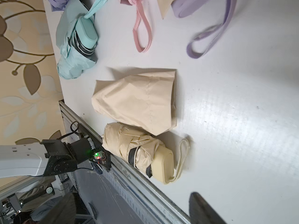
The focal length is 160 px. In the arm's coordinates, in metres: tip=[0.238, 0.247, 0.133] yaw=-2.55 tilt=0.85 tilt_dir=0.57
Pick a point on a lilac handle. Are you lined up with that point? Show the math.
Lilac handle: at (203, 1)
Where the gripper would land, going straight down: (220, 127)
Offset right in the picture ≈ -0.031 m
Offset up in the picture ≈ 0.109 m
Picture right, in the arm's axes = (cos(yaw), sin(yaw)) = (cos(-2.55), sin(-2.55)) = (-0.830, -0.558)
Picture up, in the arm's axes = (-sin(yaw), cos(yaw)) = (0.558, -0.830)
Move = offset right × picture right + offset up × picture up = -0.031 × (-0.830, -0.558) + 0.109 × (0.558, -0.830) = (0.087, -0.073) m
Target = tip + move = (0.238, 0.247) + (0.087, -0.073) = (0.325, 0.174) m
Length of the move = √(0.087² + (-0.073)²) = 0.114 m
Lined up (within 0.02 m)? 0.114 ≥ 0.02, so no
